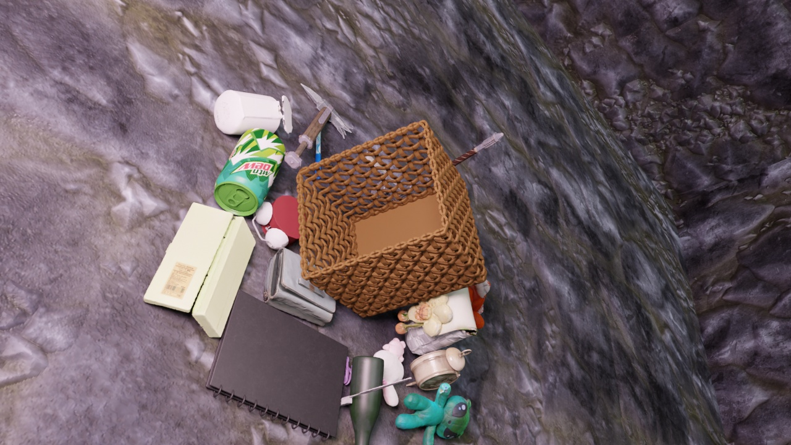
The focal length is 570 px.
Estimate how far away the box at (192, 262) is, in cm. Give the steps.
Edge pixels: (233, 214), (184, 312)
Actual size across the view ≈ 16.4 cm
Apparent size = sqrt((233 - 184)^2 + (312 - 214)^2) = 110 px
Depth = focal length * actual size / apparent size = 570 * 16.4 / 110 = 85.0 cm
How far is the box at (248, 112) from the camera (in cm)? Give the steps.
Edge pixels: (213, 112), (292, 112)
Actual size across the view ≈ 14.5 cm
Apparent size = 292 - 213 = 79 px
Depth = focal length * actual size / apparent size = 570 * 14.5 / 79 = 104.6 cm
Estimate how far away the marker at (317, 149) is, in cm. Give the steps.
Edge pixels: (318, 133), (318, 162)
Actual size across the view ≈ 6.0 cm
Apparent size = 162 - 133 = 29 px
Depth = focal length * actual size / apparent size = 570 * 6.0 / 29 = 117.9 cm
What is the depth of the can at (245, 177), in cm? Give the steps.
Edge pixels: (268, 131), (228, 211)
Actual size across the view ≈ 15.4 cm
Apparent size = sqrt((268 - 228)^2 + (211 - 131)^2) = 89 px
Depth = focal length * actual size / apparent size = 570 * 15.4 / 89 = 98.6 cm
